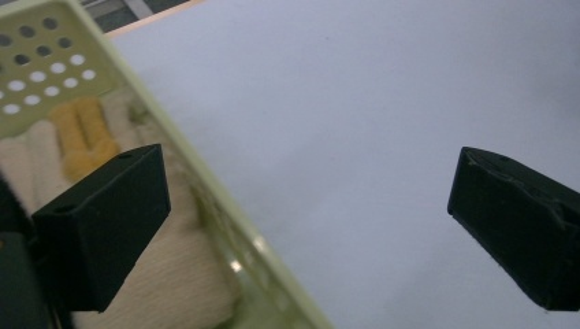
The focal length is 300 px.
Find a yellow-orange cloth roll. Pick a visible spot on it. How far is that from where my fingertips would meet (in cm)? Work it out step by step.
Where the fingertips would meet: at (316, 169), depth ≈ 11.2 cm
Yellow-orange cloth roll: at (89, 135), depth ≈ 21.2 cm
Forward = object depth − fingertip depth = 21.2 − 11.2 = 10.0 cm
Right of the fingertips ≈ -15.4 cm
Down from the fingertips ≈ -2.3 cm
Total distance = √(forward² + right² + down²) = √(10.0² + (-15.4)² + (-2.3)²) = 18.5 cm
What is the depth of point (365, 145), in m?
0.253
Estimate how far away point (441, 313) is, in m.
0.192
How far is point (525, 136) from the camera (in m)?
0.263
